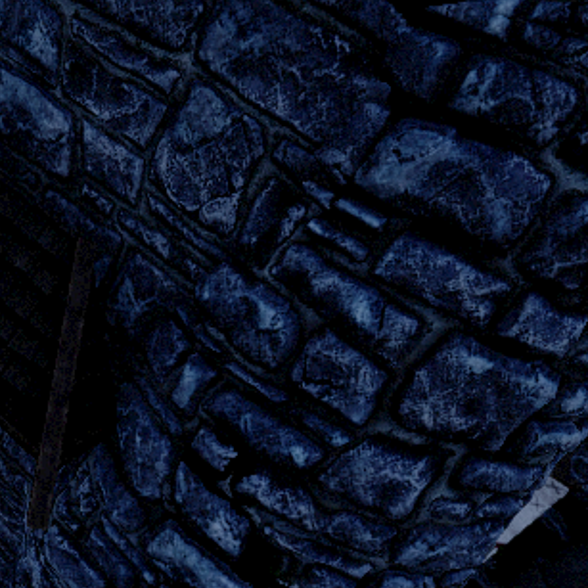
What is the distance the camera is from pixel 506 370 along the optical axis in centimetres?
361

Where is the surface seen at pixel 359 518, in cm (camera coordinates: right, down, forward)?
(42, 150, 404)

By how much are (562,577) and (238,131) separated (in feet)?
20.0

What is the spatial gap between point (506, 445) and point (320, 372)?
3.95 feet

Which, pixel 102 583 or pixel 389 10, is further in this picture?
pixel 102 583

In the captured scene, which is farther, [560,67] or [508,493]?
[508,493]

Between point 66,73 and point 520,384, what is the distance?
366cm

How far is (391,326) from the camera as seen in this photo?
3660 millimetres

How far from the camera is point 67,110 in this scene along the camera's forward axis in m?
4.61

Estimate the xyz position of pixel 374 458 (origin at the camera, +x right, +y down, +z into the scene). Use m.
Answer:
(0.48, 1.04, 3.87)

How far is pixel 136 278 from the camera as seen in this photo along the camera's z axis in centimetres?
471

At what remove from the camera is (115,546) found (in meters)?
4.73

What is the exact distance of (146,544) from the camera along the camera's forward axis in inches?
177

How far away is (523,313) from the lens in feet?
11.4

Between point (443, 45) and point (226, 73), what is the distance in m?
1.26

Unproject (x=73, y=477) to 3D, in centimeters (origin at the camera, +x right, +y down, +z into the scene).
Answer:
(-205, 172, 528)

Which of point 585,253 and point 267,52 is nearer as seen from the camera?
point 585,253

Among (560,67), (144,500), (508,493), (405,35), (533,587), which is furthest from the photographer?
(533,587)

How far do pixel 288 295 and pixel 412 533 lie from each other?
1771 mm

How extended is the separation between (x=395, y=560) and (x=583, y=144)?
2638mm

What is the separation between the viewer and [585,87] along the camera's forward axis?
10.6 feet

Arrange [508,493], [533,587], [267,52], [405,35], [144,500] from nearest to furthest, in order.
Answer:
1. [405,35]
2. [267,52]
3. [508,493]
4. [144,500]
5. [533,587]

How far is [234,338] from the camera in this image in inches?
162
